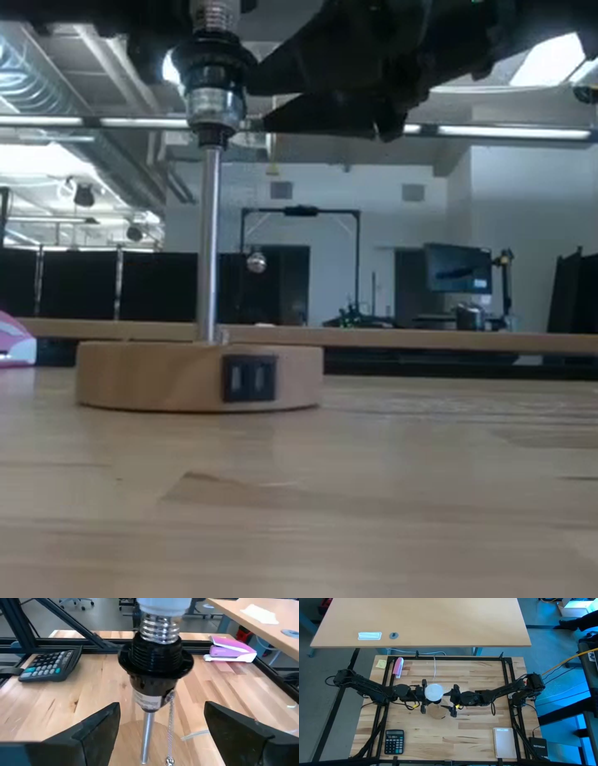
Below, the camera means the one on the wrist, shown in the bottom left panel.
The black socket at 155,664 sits 3.2 cm from the gripper's fingertips.
